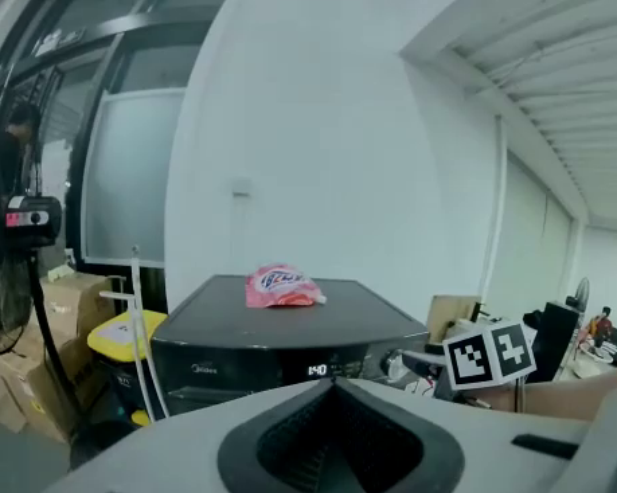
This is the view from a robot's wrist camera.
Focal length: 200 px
closest to lens, pixel (230, 195) or pixel (144, 336) ... Pixel (144, 336)
direct distance pixel (307, 214)–pixel (230, 195) ... 39 cm
camera depth of pixel (352, 112) ... 106 cm
measured depth of pixel (335, 321) ... 43 cm
farthest of pixel (471, 152) and pixel (148, 388) ... Pixel (471, 152)
